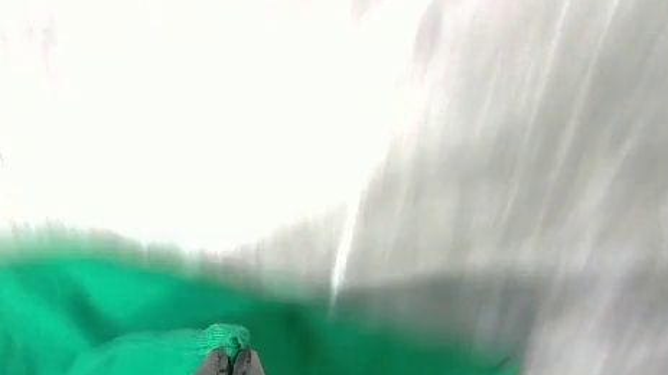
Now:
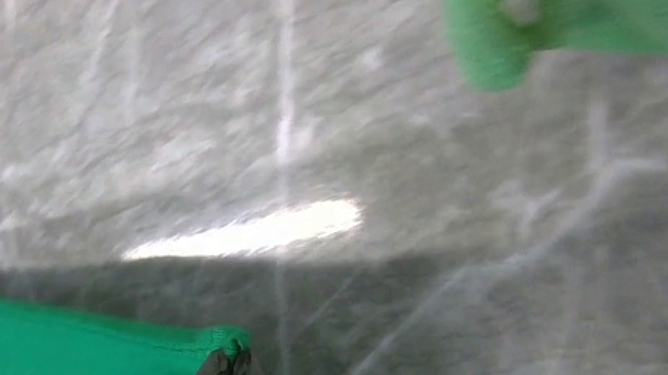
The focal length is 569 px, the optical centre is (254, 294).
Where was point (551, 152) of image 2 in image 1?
out of view
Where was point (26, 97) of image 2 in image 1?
out of view
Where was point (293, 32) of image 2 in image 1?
out of view
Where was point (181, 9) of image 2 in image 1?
out of view
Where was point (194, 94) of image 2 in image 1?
out of view
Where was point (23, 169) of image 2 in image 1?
out of view
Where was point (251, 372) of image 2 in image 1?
on the gripper
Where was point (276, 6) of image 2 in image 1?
out of view
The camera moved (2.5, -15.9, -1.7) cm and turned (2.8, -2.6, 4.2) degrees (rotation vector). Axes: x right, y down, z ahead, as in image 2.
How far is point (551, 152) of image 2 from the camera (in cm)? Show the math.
In image 1: out of view, so can't triangulate
Depth by eye ≈ 20.3 cm
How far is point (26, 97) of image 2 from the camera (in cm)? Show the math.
In image 1: out of view, so can't triangulate
Depth by eye ≈ 28.8 cm
